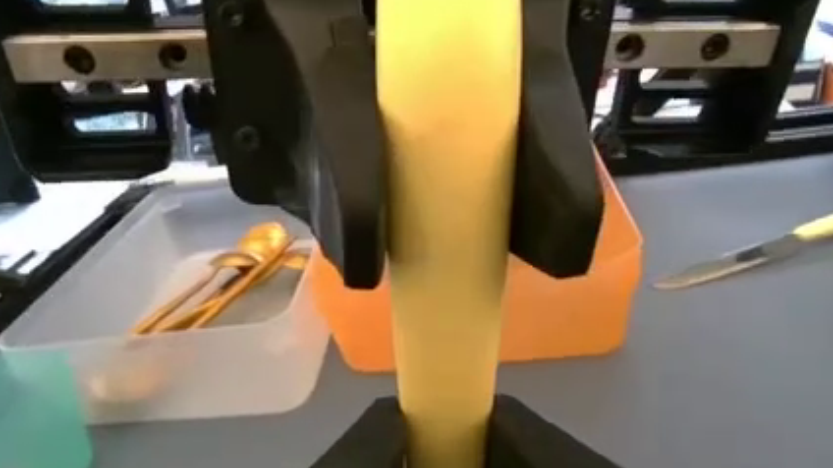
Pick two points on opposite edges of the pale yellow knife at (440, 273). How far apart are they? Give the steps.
Actual size ≈ 1.5 cm
Edge pixels: (389, 273), (505, 273)
Apparent size = 505 - 389 = 116 px
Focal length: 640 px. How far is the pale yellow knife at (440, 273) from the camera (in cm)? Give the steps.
Depth = focal length * actual size / apparent size = 640 * 1.5 / 116 = 8.3 cm
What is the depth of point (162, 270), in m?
0.550
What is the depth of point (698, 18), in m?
0.147
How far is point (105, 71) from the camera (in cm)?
13.7
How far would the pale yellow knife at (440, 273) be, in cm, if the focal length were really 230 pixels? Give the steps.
Depth = focal length * actual size / apparent size = 230 * 1.5 / 116 = 3.0 cm
